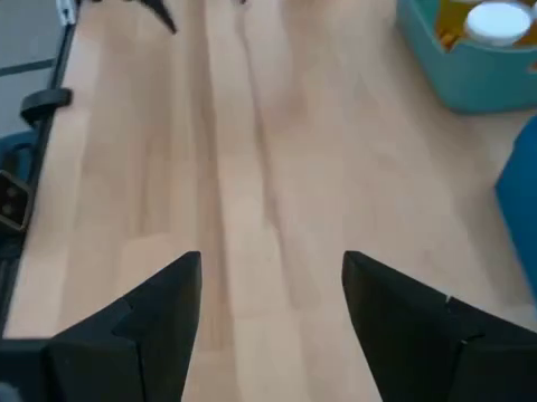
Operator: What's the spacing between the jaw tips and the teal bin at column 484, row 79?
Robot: ~285 millimeters.
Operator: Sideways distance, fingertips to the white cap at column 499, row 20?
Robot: Right 201 millimeters.
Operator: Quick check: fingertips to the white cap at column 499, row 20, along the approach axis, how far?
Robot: ~226 millimeters.
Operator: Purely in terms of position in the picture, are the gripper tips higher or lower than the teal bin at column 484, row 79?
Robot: Lower.
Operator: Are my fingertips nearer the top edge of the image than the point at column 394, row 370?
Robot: Yes.
